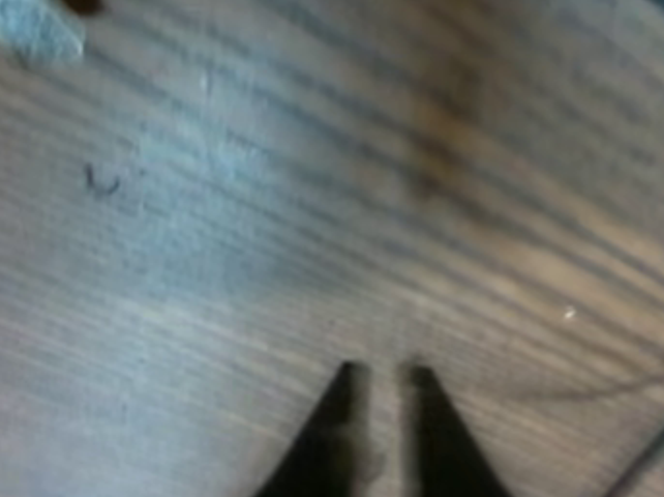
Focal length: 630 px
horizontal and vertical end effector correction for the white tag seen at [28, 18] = left: 0.049 m, up: 0.053 m
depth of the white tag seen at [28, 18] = 0.085 m
